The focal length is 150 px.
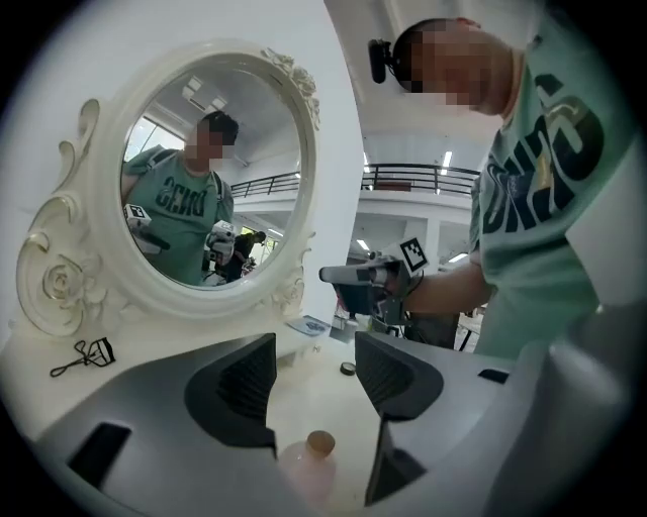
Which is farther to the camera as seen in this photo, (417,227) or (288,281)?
(417,227)

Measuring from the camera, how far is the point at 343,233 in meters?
0.882

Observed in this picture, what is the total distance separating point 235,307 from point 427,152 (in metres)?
5.583

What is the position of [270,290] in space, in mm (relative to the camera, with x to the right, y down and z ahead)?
(-137, 84, 396)

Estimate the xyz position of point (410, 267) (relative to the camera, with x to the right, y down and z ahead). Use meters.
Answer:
(0.149, 0.013, 0.232)

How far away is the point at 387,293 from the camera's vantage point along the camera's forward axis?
0.254 m

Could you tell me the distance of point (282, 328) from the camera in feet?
1.382

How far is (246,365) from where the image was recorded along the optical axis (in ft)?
0.202

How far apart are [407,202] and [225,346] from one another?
319.2 centimetres

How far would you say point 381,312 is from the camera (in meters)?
0.256

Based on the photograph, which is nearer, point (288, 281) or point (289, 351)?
point (289, 351)

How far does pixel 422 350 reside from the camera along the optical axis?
5.4cm

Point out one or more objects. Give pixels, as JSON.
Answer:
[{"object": "small container", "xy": [314, 456]}]

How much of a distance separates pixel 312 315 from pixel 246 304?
1.339 feet

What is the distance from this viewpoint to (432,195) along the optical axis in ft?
7.643

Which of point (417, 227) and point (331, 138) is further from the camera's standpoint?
point (417, 227)

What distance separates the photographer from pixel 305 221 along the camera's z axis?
0.475m

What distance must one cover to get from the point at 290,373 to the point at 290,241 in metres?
0.373
